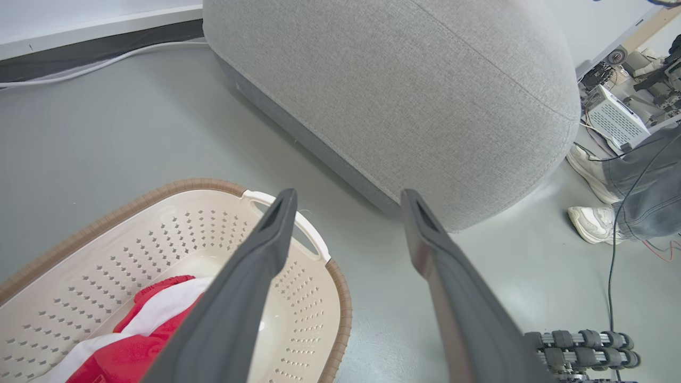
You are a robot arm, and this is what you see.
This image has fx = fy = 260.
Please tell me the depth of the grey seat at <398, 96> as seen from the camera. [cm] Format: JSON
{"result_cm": 28.1}
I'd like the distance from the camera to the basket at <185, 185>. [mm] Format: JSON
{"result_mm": 229}
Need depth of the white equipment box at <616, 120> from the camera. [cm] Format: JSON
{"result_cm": 110.5}
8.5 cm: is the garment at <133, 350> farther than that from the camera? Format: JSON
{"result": true}
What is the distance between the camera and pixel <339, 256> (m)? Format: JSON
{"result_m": 0.392}
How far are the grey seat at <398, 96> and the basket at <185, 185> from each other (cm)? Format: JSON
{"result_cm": 22.8}
